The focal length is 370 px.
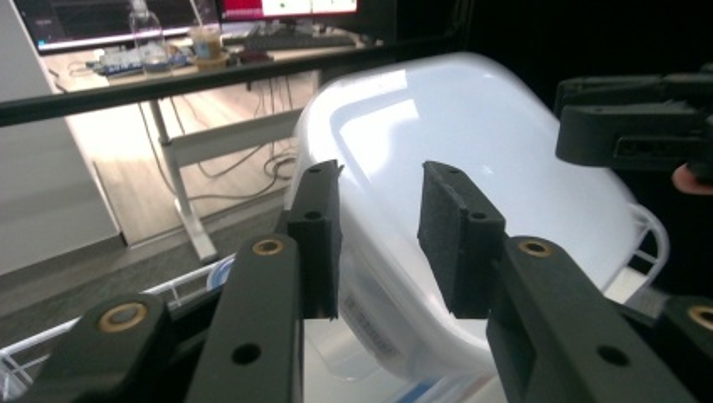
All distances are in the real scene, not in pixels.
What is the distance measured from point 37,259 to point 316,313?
1.739 meters

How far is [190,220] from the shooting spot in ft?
5.407

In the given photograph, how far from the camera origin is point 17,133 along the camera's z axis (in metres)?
1.137

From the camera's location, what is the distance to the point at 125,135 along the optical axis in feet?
7.287

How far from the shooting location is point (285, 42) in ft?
4.505

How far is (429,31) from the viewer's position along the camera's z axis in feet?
4.026

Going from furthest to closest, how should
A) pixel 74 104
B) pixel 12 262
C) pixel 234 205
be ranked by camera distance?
pixel 234 205
pixel 12 262
pixel 74 104

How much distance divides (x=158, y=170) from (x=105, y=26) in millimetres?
1017

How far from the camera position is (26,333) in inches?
47.10

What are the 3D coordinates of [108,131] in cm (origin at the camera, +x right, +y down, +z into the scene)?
(-149.3, -42.2, 217.8)

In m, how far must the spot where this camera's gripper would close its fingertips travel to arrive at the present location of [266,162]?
2.182

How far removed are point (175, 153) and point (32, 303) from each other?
2.392 feet

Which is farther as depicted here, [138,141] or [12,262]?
[138,141]

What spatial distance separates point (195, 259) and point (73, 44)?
2.806 ft

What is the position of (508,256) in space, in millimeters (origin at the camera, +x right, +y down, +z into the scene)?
(30, 11, 72)

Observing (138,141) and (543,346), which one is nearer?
(543,346)

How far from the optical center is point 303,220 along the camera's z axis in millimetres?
81

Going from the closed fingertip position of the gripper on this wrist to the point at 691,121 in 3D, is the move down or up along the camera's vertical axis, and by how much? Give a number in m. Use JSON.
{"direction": "up", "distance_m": 0.032}

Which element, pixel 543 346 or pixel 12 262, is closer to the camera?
pixel 543 346

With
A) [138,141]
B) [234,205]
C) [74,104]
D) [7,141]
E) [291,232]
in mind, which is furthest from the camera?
[138,141]

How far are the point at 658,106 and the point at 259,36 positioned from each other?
1.504 metres

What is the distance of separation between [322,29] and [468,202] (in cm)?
166.9

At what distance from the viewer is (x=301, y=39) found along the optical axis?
1.421 m

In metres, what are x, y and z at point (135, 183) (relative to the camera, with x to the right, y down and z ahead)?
(-1.183, -0.096, 1.941)

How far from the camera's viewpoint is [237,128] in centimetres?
165.0

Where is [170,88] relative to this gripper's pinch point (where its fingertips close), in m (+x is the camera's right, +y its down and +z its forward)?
(-0.450, -0.271, 0.748)

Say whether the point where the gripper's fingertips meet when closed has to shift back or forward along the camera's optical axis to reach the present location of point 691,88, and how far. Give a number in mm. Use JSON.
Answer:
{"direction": "forward", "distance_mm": 37}
